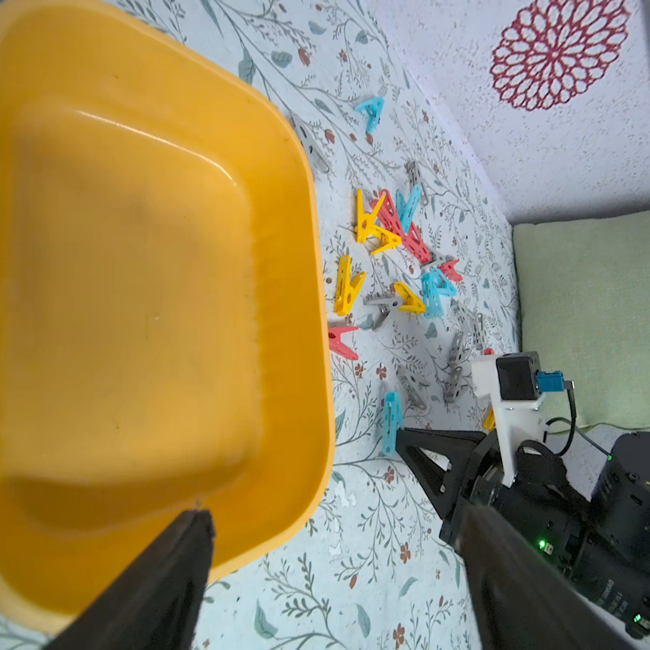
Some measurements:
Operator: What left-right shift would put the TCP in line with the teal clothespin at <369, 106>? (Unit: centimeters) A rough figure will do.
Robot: right 3
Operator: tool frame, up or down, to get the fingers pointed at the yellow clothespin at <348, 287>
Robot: down
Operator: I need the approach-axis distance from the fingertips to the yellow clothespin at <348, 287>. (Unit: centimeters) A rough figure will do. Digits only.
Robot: 25
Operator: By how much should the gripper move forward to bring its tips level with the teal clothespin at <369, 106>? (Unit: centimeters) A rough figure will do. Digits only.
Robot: 42
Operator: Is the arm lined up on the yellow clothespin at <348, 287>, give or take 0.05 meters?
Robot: Yes.
